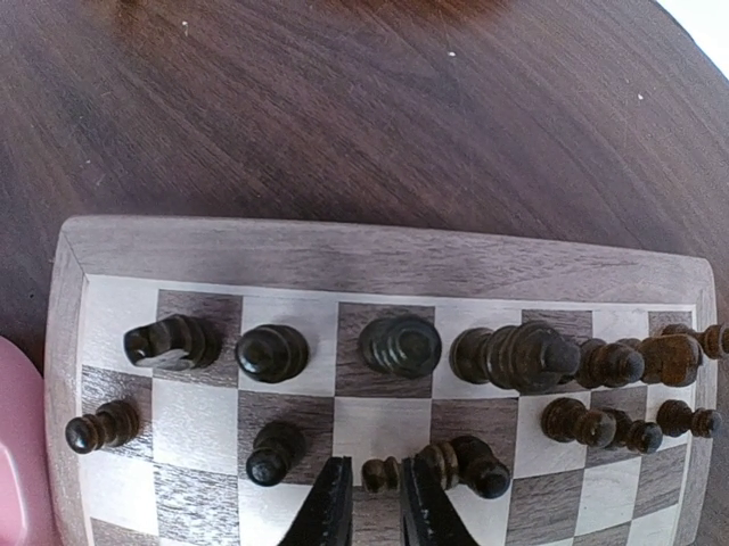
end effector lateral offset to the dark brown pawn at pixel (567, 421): 6.2 cm to the right
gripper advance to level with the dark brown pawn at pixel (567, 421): 1.6 cm
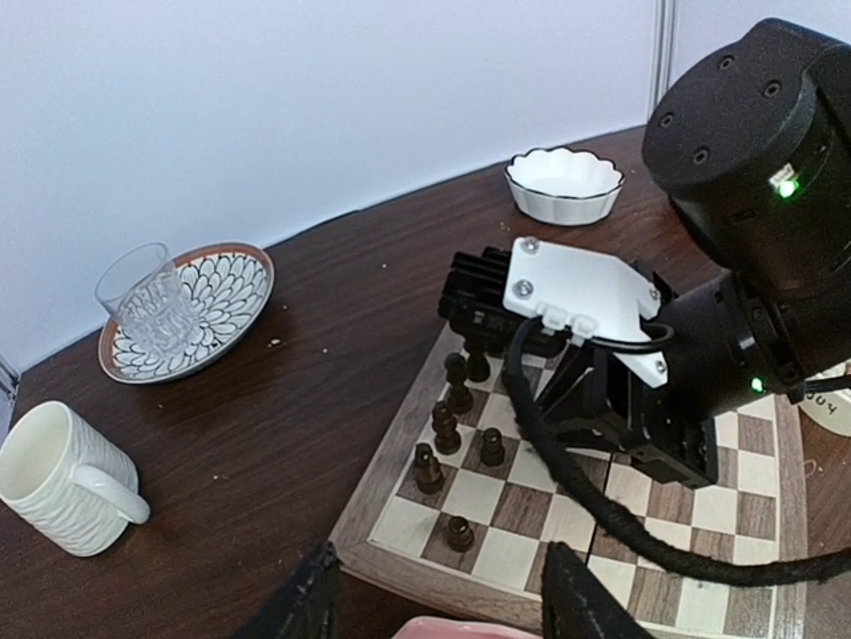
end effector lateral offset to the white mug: 25.4 cm to the left
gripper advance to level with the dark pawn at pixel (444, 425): 14.8 cm
